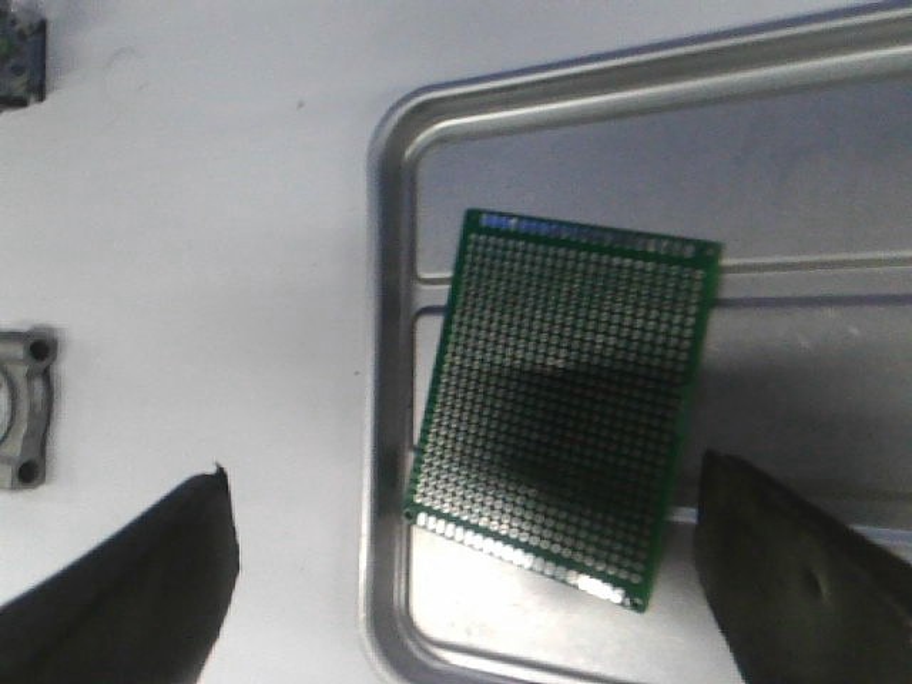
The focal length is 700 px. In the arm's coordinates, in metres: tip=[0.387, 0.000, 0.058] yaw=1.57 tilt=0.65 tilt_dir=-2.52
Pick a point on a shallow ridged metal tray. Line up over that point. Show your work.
Shallow ridged metal tray: at (392, 358)
Where the gripper would land: (553, 493)
Gap right in the image ≈ -0.041 m
Gap up in the image ≈ 0.033 m
Image right, in the arm's axes = (cos(yaw), sin(yaw)) = (cos(1.57), sin(1.57)) = (0.001, 1.000)
Image up, in the arm's axes = (-sin(yaw), cos(yaw)) = (-1.000, 0.001)
Move = gap right · image right + gap up · image up = -0.041 · (0.001, 1.000) + 0.033 · (-1.000, 0.001) = (-0.033, -0.041) m
Goal = tip + move = (0.387, 0.000) + (-0.033, -0.041) = (0.354, -0.041) m
Length of the move = √((-0.033)² + (-0.041)²) = 0.053 m
Lined up already (within 0.02 m)? 0.053 ≥ 0.02, so no
